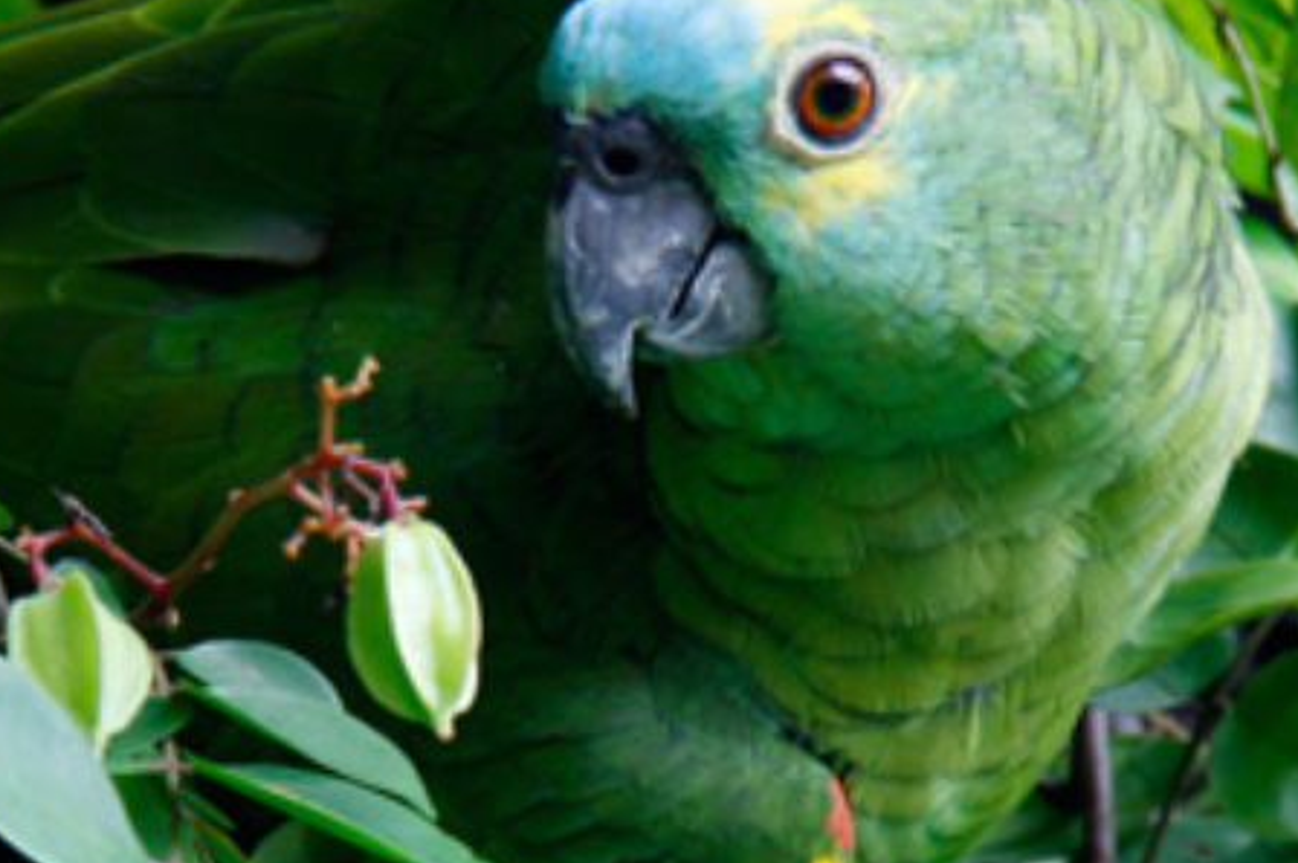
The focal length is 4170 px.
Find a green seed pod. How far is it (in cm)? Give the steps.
Pixel: (415, 624)
Endpoints: (401, 519), (436, 737)
Apparent size = sqrt((436 - 401)^2 + (737 - 519)^2) = 221 px
Real size: about 2.3 cm
Distance from the camera = focal length * real size / apparent size = 4170 * 2.3 / 221 = 43.4 cm
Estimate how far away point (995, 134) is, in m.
0.515
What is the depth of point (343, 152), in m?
0.569
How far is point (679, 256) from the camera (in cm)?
51.5
